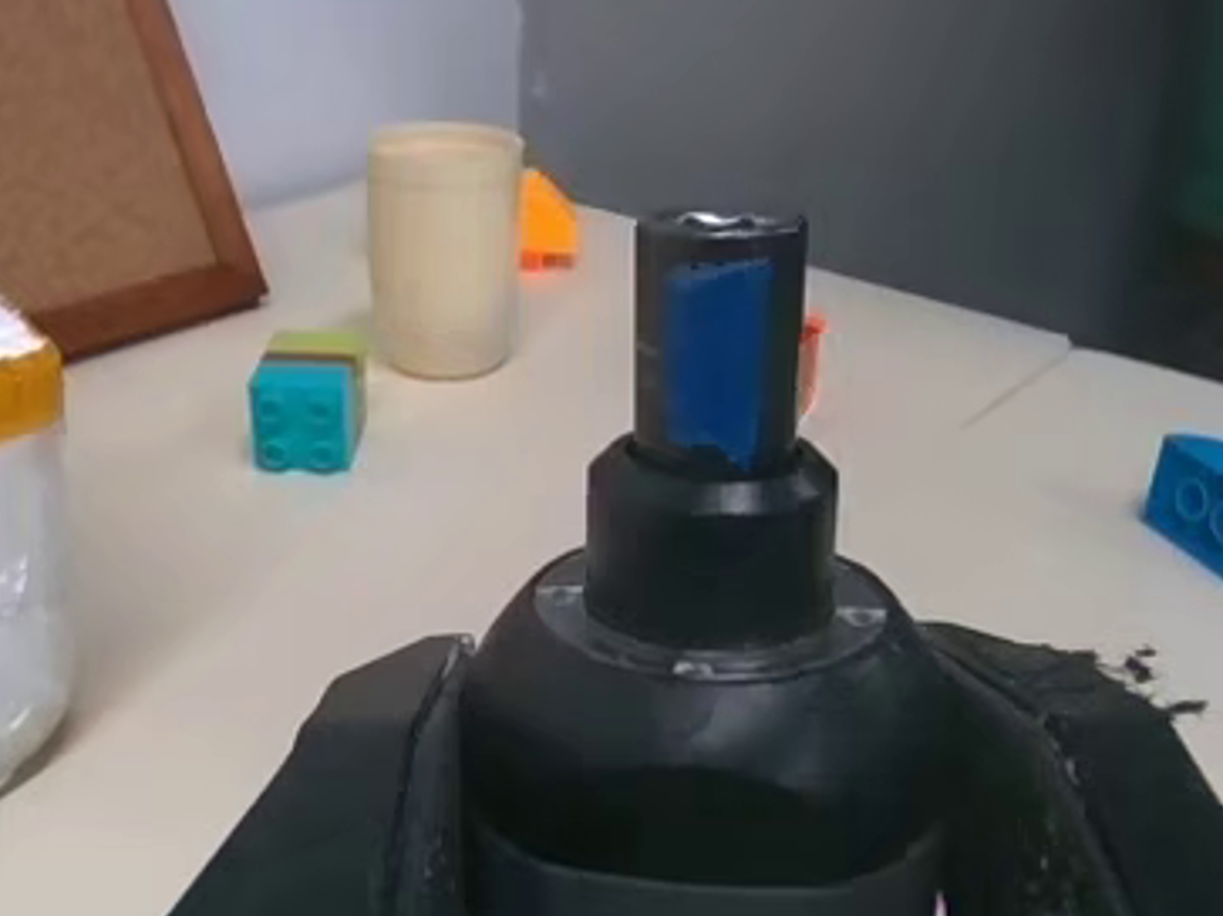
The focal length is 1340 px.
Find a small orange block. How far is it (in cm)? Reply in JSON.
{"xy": [550, 230], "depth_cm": 64.1}
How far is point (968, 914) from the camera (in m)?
0.085
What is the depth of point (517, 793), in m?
0.083
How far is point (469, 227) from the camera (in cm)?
49.3
